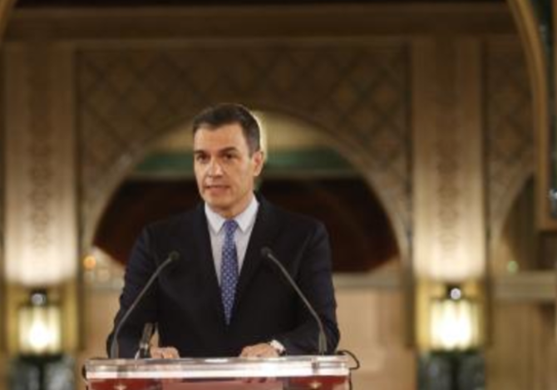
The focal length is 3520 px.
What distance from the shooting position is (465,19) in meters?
25.9

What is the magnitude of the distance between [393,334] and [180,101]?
7.97 ft

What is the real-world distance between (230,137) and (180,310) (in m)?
0.57

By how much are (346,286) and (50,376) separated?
2.45 metres

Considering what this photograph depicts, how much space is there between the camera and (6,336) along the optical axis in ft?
84.4

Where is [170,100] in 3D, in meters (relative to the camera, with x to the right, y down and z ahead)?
(-0.79, -0.70, 25.99)

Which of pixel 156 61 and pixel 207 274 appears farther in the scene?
pixel 156 61

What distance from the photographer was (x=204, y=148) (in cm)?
933

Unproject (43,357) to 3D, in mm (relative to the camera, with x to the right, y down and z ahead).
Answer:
(-1708, 1179, 25604)

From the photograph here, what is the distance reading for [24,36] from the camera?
25853mm

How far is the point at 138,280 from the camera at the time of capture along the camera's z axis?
9.64 m

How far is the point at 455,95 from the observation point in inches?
1021

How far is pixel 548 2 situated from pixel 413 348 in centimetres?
967

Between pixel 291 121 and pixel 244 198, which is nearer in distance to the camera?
pixel 244 198

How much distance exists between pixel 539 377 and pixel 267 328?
17615mm

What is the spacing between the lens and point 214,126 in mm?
9288

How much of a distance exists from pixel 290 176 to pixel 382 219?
31.0 inches

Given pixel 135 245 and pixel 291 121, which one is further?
pixel 291 121

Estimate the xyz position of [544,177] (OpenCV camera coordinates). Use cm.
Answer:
(122, -8, 1611)

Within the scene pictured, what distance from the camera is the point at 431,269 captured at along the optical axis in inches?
1016

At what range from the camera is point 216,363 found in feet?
27.7
